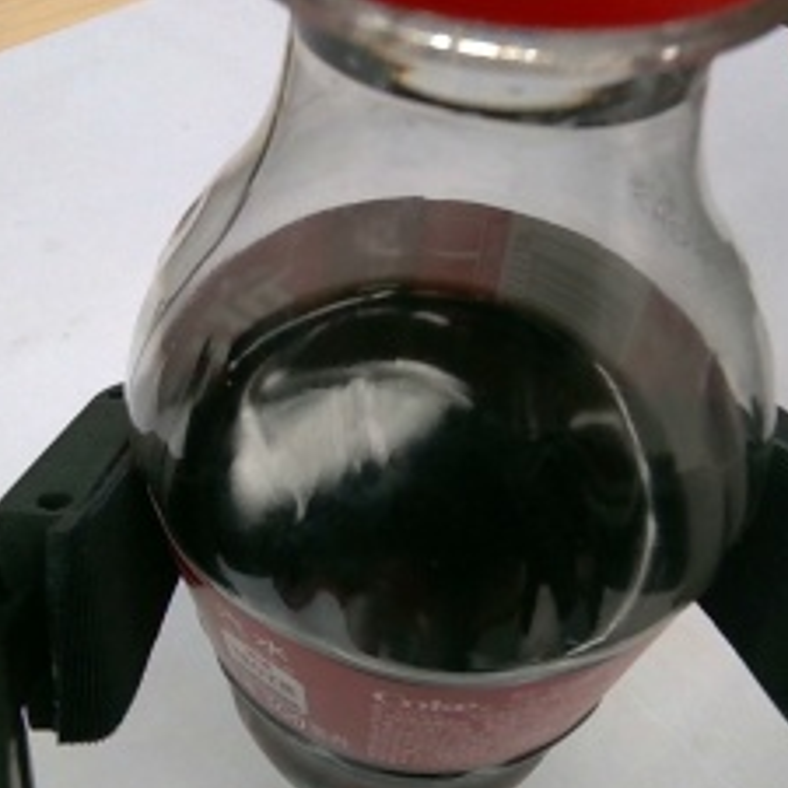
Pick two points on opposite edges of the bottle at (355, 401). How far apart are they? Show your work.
Physical size ≈ 6.7 cm
Edge pixels: (130, 390), (770, 423)
Size in the image = sqrt((770 - 130)^2 + (423 - 390)^2) = 641 px
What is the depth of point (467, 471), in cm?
6.6
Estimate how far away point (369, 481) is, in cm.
6.6
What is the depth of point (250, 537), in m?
0.07
